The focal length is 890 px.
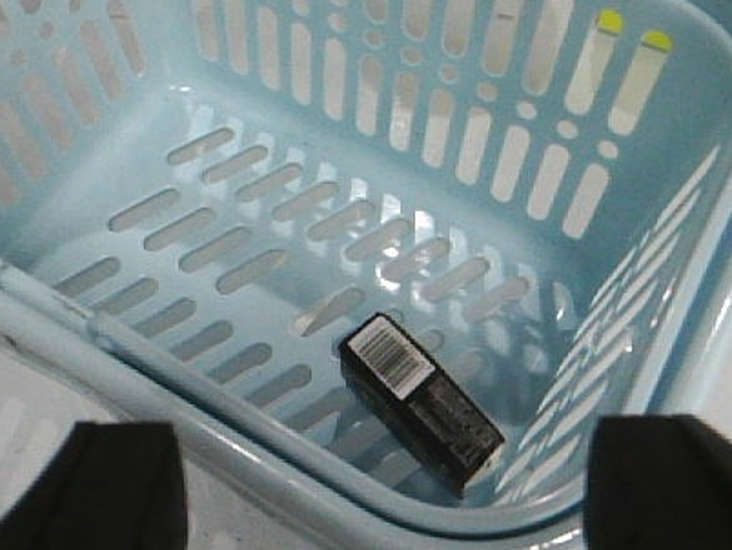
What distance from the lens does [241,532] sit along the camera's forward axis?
38.5cm

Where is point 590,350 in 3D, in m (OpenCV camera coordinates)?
(0.081, 0.027, 0.326)

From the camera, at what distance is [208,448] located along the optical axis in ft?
0.702

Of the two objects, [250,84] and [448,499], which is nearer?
[448,499]

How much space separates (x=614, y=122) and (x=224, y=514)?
0.230m

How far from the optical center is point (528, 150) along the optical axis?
39.5 centimetres

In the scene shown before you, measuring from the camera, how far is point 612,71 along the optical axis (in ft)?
1.110

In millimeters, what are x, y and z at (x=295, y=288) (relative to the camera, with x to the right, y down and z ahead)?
(-34, 6, 429)

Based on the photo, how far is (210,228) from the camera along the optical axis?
444 millimetres

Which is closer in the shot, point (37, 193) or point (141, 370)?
point (141, 370)

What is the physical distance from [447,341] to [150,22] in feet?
0.704

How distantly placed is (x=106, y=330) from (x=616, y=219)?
0.792 feet

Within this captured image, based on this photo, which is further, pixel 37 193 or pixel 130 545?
pixel 37 193

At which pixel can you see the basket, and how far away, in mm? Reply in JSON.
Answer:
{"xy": [700, 376], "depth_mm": 223}

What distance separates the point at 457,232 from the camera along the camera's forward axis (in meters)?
0.448

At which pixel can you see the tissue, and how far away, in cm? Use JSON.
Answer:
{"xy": [421, 397], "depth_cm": 34.9}

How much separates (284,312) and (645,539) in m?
0.337

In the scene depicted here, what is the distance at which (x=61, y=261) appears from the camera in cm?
43.3

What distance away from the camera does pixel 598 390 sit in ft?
0.870
